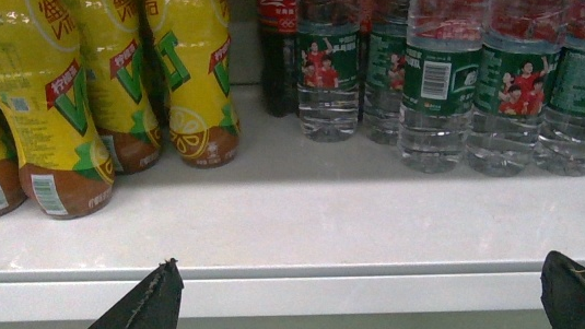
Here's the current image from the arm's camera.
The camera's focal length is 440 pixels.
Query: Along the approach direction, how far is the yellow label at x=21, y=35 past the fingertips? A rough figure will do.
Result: Roughly 8 inches
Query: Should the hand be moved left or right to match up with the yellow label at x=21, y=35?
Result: Left
